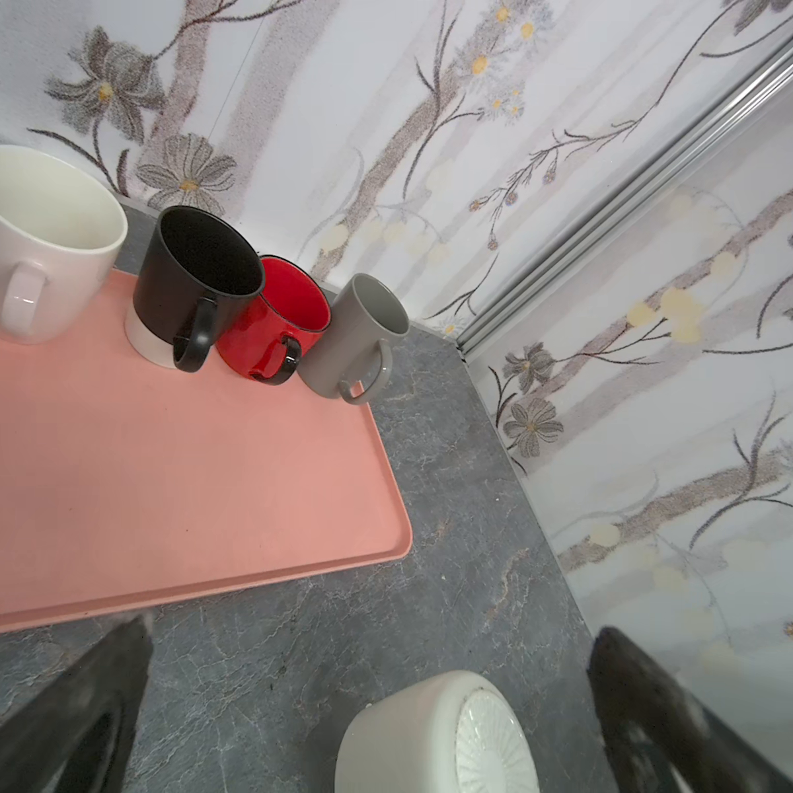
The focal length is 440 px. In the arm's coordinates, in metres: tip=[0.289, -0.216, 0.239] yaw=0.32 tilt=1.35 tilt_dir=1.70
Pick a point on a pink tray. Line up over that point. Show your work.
Pink tray: at (109, 483)
Spot straight below the gripper: (56, 792)
Error right in the picture ≈ -0.037 m (measured parallel to the ground, though from here the point appears right of the landing spot)
Error up in the picture ≈ 0.148 m
Picture right, in the arm's axes = (cos(yaw), sin(yaw)) = (cos(0.32), sin(0.32)) = (0.949, 0.315)
Picture up, in the arm's axes = (-sin(yaw), cos(yaw)) = (-0.315, 0.949)
Move = error right × picture right + error up × picture up = -0.037 × (0.949, 0.315) + 0.148 × (-0.315, 0.949) = (-0.082, 0.129) m
Target = tip + move = (0.289, -0.216) + (-0.082, 0.129) = (0.207, -0.087) m
Distance to move = √((-0.082)² + 0.129²) = 0.153 m
Lined up to begin with (within 0.02 m)? 0.153 ≥ 0.02, so no
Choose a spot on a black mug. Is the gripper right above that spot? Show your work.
Black mug: at (223, 271)
Spot straight below the gripper: (56, 792)
Error right in the picture ≈ -0.035 m (measured parallel to the ground, though from here the point appears right of the landing spot)
Error up in the picture ≈ 0.318 m
Picture right, in the arm's axes = (cos(yaw), sin(yaw)) = (cos(0.32), sin(0.32)) = (0.949, 0.315)
Picture up, in the arm's axes = (-sin(yaw), cos(yaw)) = (-0.315, 0.949)
Move = error right × picture right + error up × picture up = -0.035 × (0.949, 0.315) + 0.318 × (-0.315, 0.949) = (-0.133, 0.291) m
Target = tip + move = (0.289, -0.216) + (-0.133, 0.291) = (0.156, 0.075) m
Distance to move = √((-0.133)² + 0.291²) = 0.320 m
Lined up (within 0.02 m)? 0.320 ≥ 0.02, so no
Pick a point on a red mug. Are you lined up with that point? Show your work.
Red mug: at (267, 361)
Spot straight below the gripper: (56, 792)
Error right in the picture ≈ 0.036 m
Error up in the picture ≈ 0.288 m
Picture right, in the arm's axes = (cos(yaw), sin(yaw)) = (cos(0.32), sin(0.32)) = (0.949, 0.315)
Picture up, in the arm's axes = (-sin(yaw), cos(yaw)) = (-0.315, 0.949)
Move = error right × picture right + error up × picture up = 0.036 × (0.949, 0.315) + 0.288 × (-0.315, 0.949) = (-0.057, 0.285) m
Target = tip + move = (0.289, -0.216) + (-0.057, 0.285) = (0.232, 0.069) m
Distance to move = √((-0.057)² + 0.285²) = 0.291 m
Lined up (within 0.02 m)? 0.291 ≥ 0.02, so no
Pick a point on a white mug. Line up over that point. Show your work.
White mug: at (42, 221)
Spot straight below the gripper: (56, 792)
Error right in the picture ≈ -0.150 m
Error up in the picture ≈ 0.258 m
Picture right, in the arm's axes = (cos(yaw), sin(yaw)) = (cos(0.32), sin(0.32)) = (0.949, 0.315)
Picture up, in the arm's axes = (-sin(yaw), cos(yaw)) = (-0.315, 0.949)
Move = error right × picture right + error up × picture up = -0.150 × (0.949, 0.315) + 0.258 × (-0.315, 0.949) = (-0.224, 0.198) m
Target = tip + move = (0.289, -0.216) + (-0.224, 0.198) = (0.065, -0.018) m
Distance to move = √((-0.224)² + 0.198²) = 0.299 m
Lined up to begin with (within 0.02 m)? 0.299 ≥ 0.02, so no
